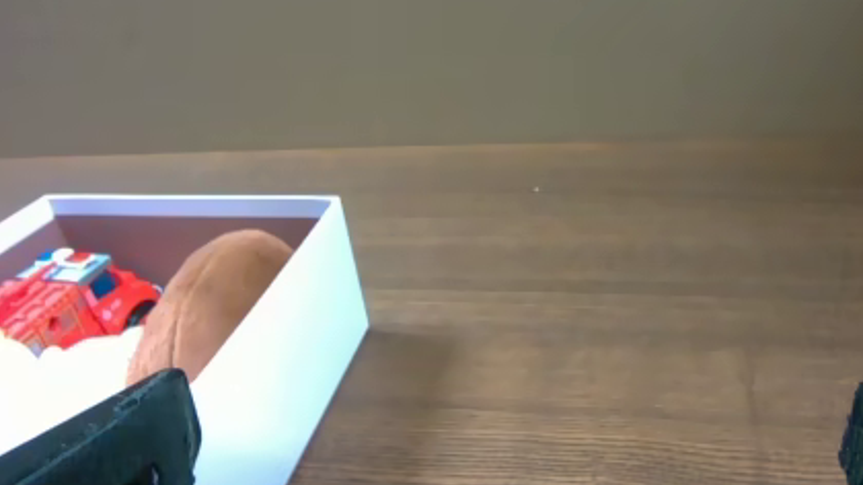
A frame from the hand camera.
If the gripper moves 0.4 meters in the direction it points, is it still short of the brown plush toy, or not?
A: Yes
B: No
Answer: B
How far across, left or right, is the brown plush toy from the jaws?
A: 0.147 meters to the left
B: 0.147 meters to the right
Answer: A
